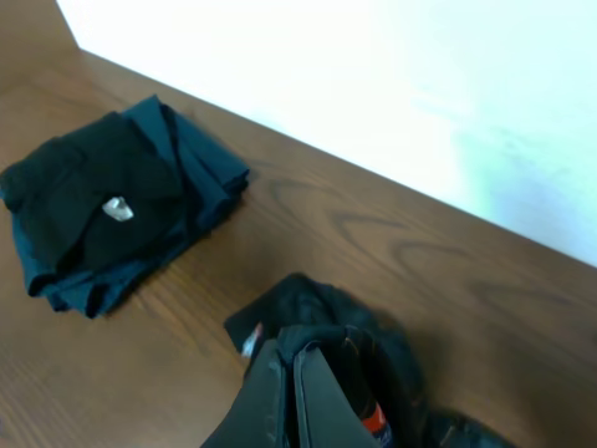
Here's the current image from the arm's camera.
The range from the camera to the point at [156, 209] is 50.1 centimeters.
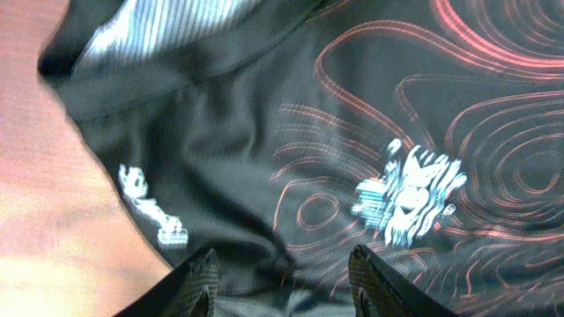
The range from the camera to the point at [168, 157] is 13.8 centimeters.
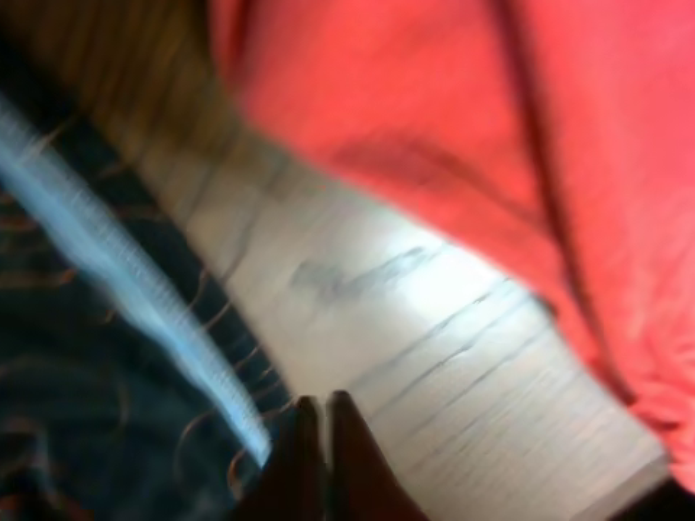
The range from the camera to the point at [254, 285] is 14.0 centimeters.
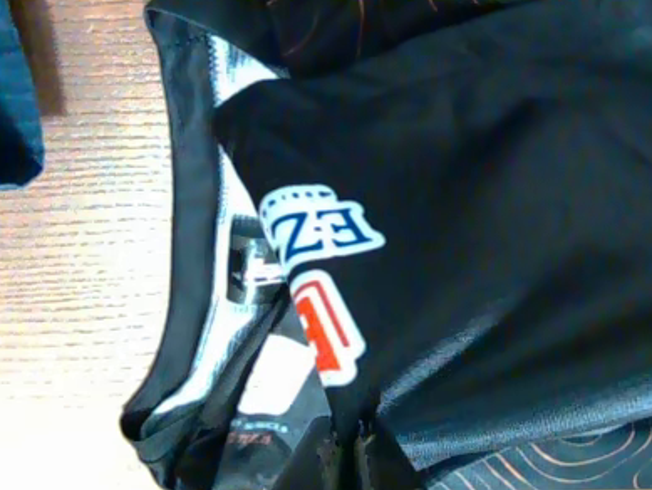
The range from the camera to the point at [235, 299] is 22.0 centimeters.
